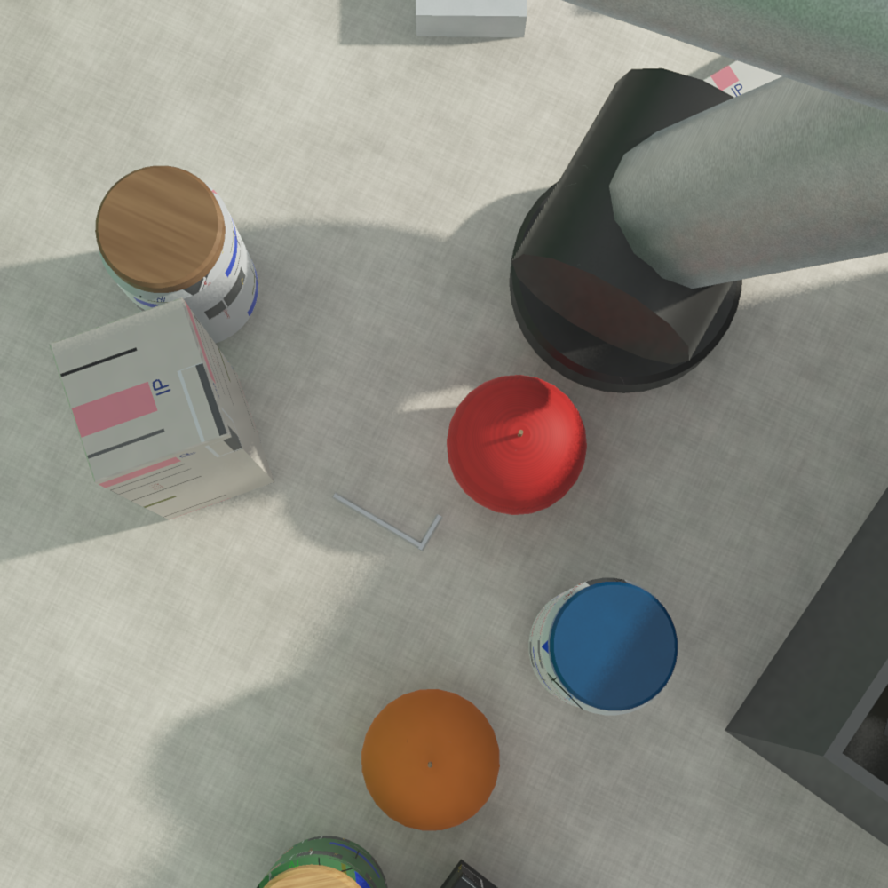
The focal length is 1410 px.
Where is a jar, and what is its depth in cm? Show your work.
Pixel: (604, 646)
Edge pixels: (582, 709), (625, 580)
Span in pixels = √((625 - 582)² + (709 - 580)²) = 136 px
Real span ≈ 6.9 cm
Distance = focal length · real span / span in pixels = 1410 · 6.9 / 136 = 71.5 cm
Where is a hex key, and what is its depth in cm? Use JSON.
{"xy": [390, 527], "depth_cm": 85.7}
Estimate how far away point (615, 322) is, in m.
0.749
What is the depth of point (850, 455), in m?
0.868
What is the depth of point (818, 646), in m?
0.764
